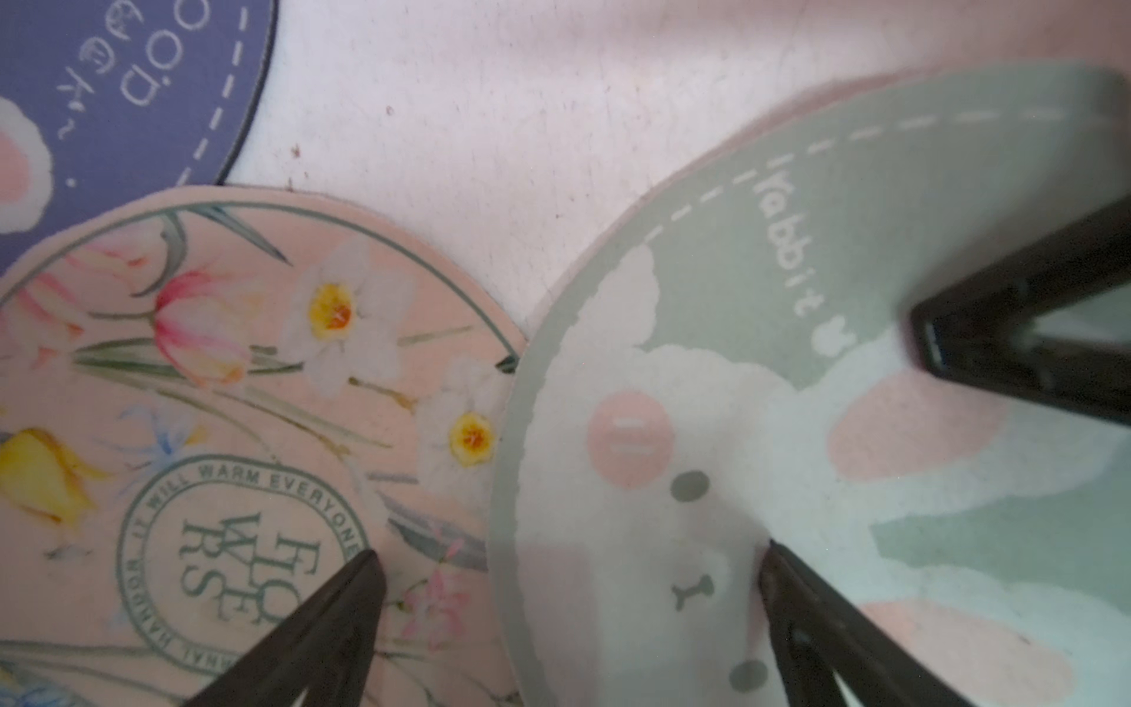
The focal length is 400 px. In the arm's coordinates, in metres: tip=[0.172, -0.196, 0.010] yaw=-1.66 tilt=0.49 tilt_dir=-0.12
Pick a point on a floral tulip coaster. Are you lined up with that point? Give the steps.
Floral tulip coaster: at (257, 366)
Where the gripper would land: (566, 564)
Offset right in the picture ≈ -0.077 m
Offset up in the picture ≈ 0.046 m
Picture right, in the arm's axes = (cos(yaw), sin(yaw)) = (cos(-1.66), sin(-1.66)) = (-0.089, -0.996)
Picture up, in the arm's axes = (-sin(yaw), cos(yaw)) = (0.996, -0.089)
Move = offset right × picture right + offset up × picture up = -0.077 × (-0.089, -0.996) + 0.046 × (0.996, -0.089) = (0.053, 0.073) m
Goal = tip + move = (0.172, -0.196) + (0.053, 0.073) = (0.225, -0.123) m
Distance to move = √(0.053² + 0.073²) = 0.090 m
Lined up (within 0.02 m)? 0.090 ≥ 0.02, so no
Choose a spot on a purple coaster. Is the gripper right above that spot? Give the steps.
Purple coaster: at (131, 82)
Where the gripper would land: (566, 564)
Offset right in the picture ≈ -0.110 m
Offset up in the picture ≈ 0.114 m
Picture right, in the arm's axes = (cos(yaw), sin(yaw)) = (cos(-1.66), sin(-1.66)) = (-0.089, -0.996)
Picture up, in the arm's axes = (-sin(yaw), cos(yaw)) = (0.996, -0.089)
Move = offset right × picture right + offset up × picture up = -0.110 × (-0.089, -0.996) + 0.114 × (0.996, -0.089) = (0.123, 0.099) m
Goal = tip + move = (0.172, -0.196) + (0.123, 0.099) = (0.295, -0.097) m
Distance to move = √(0.123² + 0.099²) = 0.158 m
Lined up (within 0.02 m)? 0.158 ≥ 0.02, so no
